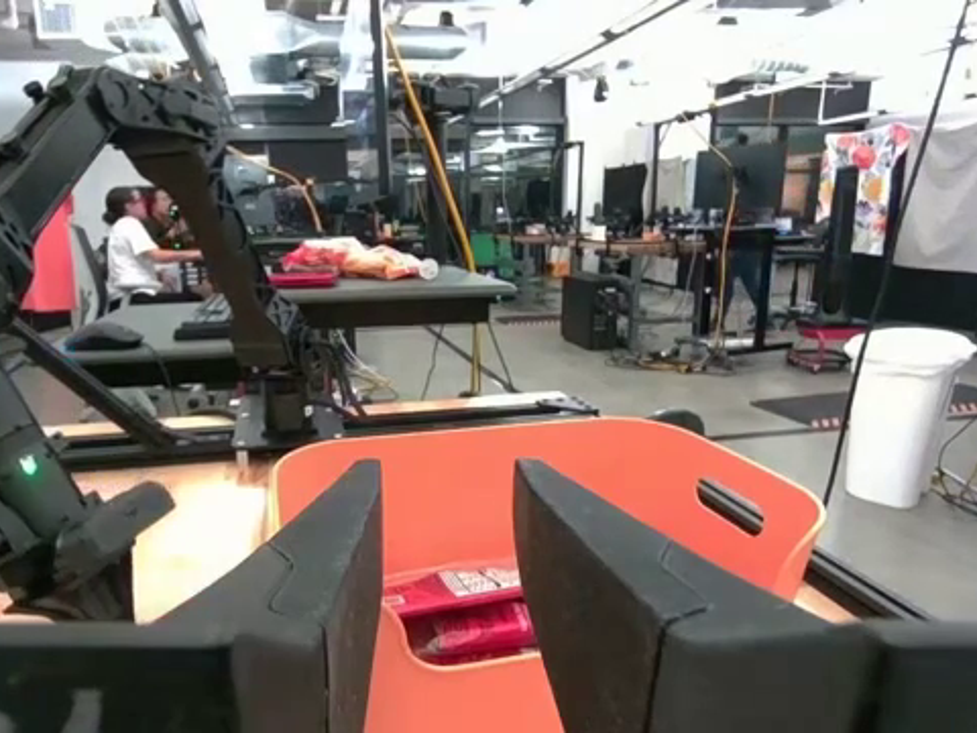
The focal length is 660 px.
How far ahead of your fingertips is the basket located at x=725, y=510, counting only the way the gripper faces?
233 mm in the pointing direction.
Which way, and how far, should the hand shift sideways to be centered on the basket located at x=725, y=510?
Should be 182 mm right.
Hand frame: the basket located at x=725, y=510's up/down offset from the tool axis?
I'd say 155 mm down.
